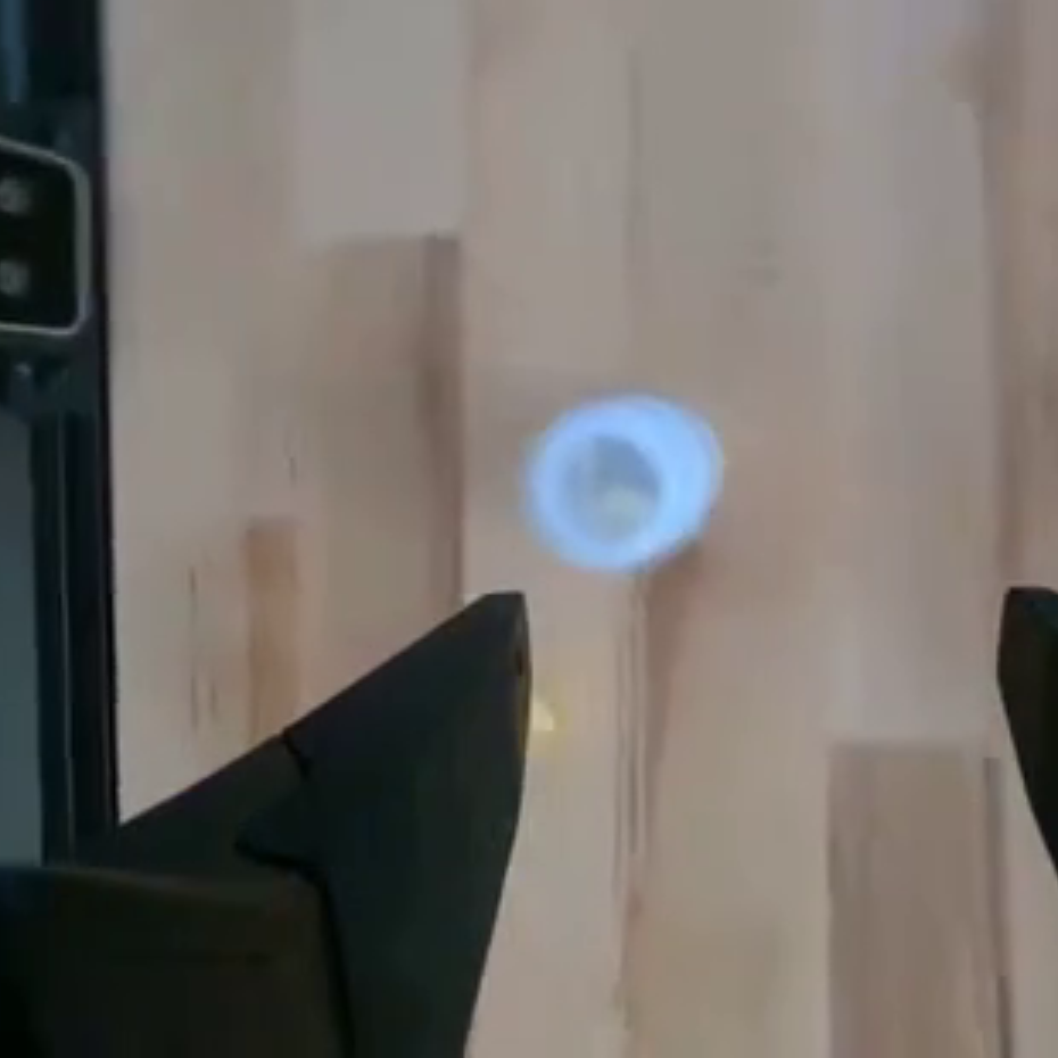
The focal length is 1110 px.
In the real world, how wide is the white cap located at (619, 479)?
1.8 in.
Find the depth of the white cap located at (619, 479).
10.3 in.
